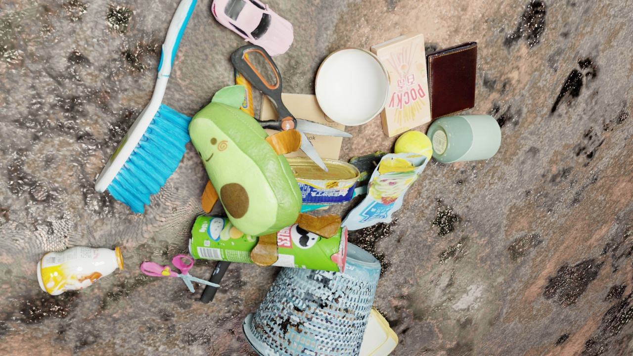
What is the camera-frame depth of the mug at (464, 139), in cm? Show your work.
Edges: (427, 136), (500, 130)
Real size across the view ≈ 13.3 cm
Apparent size = √((500 − 427)² + (136 − 130)²) = 73 px
Focal length ≈ 450 px
Distance from the camera = focal length × real size / apparent size = 450 × 13.3 / 73 = 82.0 cm
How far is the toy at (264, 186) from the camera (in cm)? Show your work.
Edges: (205, 107), (278, 261)
Real size across the view ≈ 23.0 cm
Apparent size = √((278 − 205)² + (261 − 107)²) = 170 px
Distance from the camera = focal length × real size / apparent size = 450 × 23.0 / 170 = 60.9 cm
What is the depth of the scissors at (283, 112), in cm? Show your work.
Edges: (238, 48), (328, 170)
Real size across the view ≈ 21.8 cm
Apparent size = √((328 − 238)² + (170 − 48)²) = 152 px
Distance from the camera = focal length × real size / apparent size = 450 × 21.8 / 152 = 64.5 cm
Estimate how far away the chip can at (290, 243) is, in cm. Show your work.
Edges: (189, 238), (346, 252)
Real size across the view ≈ 24.1 cm
Apparent size = √((346 − 189)² + (252 − 238)²) = 158 px
Distance from the camera = focal length × real size / apparent size = 450 × 24.1 / 158 = 68.6 cm
